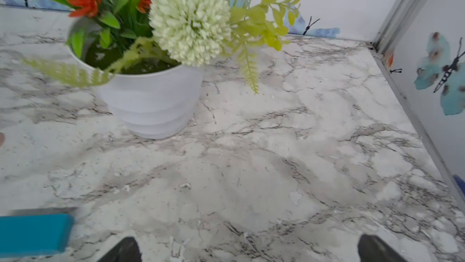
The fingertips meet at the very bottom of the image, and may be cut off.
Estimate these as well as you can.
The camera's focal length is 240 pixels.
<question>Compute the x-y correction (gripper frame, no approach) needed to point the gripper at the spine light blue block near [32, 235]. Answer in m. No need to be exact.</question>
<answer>Left by 0.19 meters; down by 0.09 meters.</answer>
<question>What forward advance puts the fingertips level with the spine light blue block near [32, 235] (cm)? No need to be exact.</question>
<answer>Approximately 8 centimeters.</answer>
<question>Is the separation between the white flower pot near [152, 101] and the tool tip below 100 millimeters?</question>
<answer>No.</answer>
